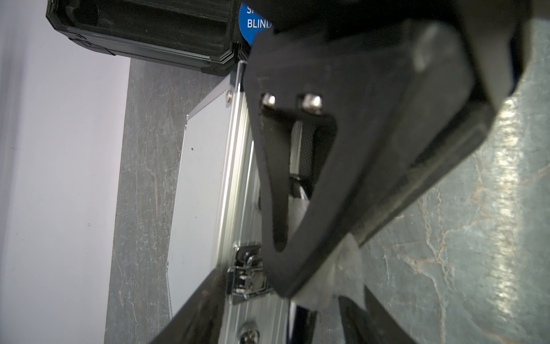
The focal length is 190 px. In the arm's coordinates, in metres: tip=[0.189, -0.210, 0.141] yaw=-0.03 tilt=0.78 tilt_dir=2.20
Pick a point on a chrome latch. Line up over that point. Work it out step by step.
Chrome latch: pixel (247, 280)
Going straight down, the gripper lands at: (341, 232)
Offset right in the image ≈ -0.008 m
Offset up in the image ≈ 0.003 m
Image right, in the arm's axes = (cos(yaw), sin(yaw)) = (cos(-0.03), sin(-0.03)) = (1.000, -0.030)
Image up, in the arm's axes = (-sin(yaw), cos(yaw)) = (0.030, 1.000)
Move = offset right × image right + offset up × image up = -0.008 × (1.000, -0.030) + 0.003 × (0.030, 1.000) = (-0.008, 0.003) m
New position = tip + move = (0.189, -0.210) + (-0.008, 0.003) = (0.181, -0.207) m
Length of the move = √((-0.008)² + 0.003²) = 0.009 m
Lined up already (within 0.02 m)? 0.009 < 0.02, so yes
